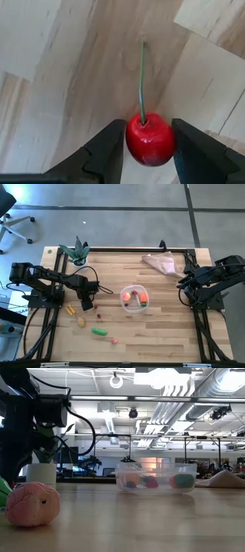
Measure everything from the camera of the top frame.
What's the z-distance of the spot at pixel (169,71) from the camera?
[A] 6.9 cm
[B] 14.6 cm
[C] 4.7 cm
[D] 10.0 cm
D
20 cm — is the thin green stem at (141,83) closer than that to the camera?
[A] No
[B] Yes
B
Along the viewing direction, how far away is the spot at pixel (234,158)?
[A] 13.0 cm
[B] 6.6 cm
B
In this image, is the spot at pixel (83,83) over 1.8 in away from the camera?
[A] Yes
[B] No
A
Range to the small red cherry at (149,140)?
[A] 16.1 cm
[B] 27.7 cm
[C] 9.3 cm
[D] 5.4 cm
C
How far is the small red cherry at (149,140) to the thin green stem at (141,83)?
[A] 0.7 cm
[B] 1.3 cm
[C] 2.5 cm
C
